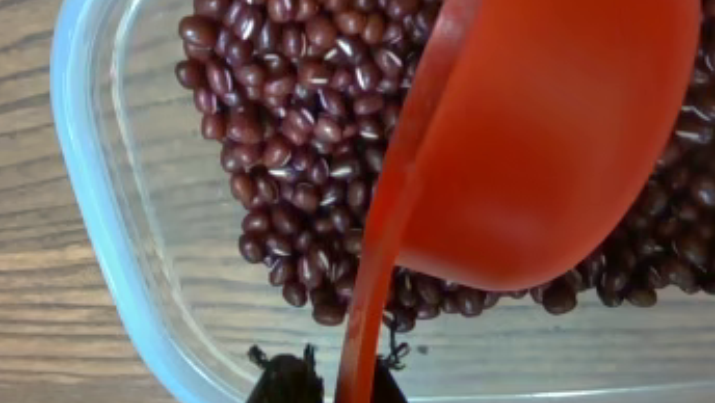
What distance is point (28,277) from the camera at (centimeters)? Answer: 23.3 cm
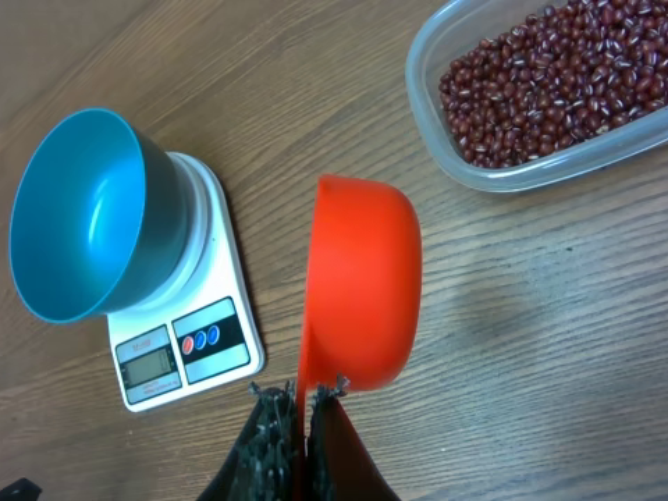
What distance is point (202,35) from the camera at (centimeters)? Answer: 45.0 cm
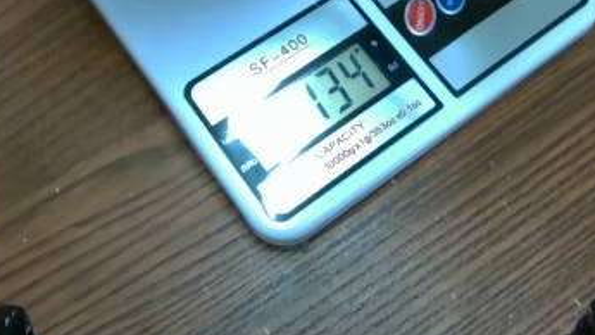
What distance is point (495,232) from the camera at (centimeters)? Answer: 18.5 cm
